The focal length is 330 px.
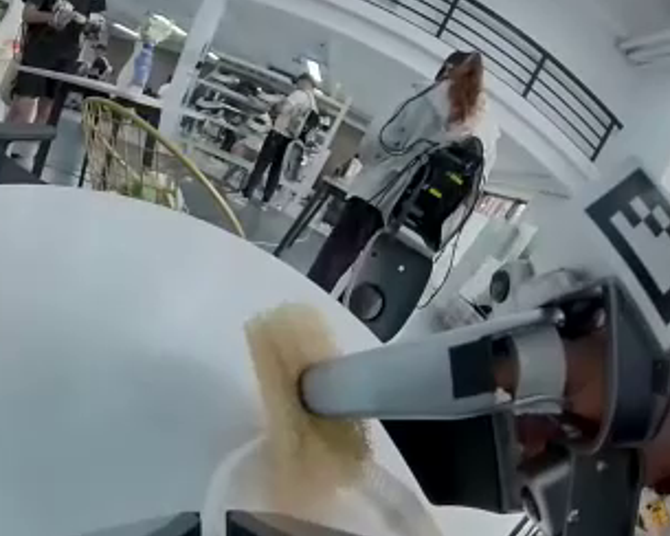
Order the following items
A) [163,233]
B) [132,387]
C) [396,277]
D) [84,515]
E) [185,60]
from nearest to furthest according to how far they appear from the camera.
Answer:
[84,515]
[132,387]
[163,233]
[396,277]
[185,60]

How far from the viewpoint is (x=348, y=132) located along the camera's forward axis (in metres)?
5.223

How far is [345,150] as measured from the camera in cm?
515.6

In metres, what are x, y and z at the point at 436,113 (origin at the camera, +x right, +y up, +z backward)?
(0.379, 0.554, -1.253)

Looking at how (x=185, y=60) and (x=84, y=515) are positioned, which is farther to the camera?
(x=185, y=60)

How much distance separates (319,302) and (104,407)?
0.272m

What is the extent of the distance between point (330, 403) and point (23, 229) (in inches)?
9.97

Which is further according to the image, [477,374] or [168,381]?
[168,381]

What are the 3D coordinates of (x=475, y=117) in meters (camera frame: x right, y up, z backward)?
(0.514, 0.534, -1.229)

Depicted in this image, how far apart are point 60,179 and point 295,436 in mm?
2560

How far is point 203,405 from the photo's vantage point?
0.610 ft

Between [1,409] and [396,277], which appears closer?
[1,409]

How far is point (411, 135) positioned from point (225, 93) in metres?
3.758

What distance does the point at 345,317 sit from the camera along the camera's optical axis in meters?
0.388

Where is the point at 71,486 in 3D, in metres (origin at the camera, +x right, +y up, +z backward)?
(-0.112, -0.096, -0.093)

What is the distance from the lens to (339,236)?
1.501 meters

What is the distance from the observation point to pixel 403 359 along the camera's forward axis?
132mm

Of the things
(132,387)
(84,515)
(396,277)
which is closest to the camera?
(84,515)

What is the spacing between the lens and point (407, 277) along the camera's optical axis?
134.6 cm

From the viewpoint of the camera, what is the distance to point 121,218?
27.7cm

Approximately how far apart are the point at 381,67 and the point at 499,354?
5.078 meters

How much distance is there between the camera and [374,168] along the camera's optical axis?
135.9 centimetres

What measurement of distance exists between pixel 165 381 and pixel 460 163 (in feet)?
4.108
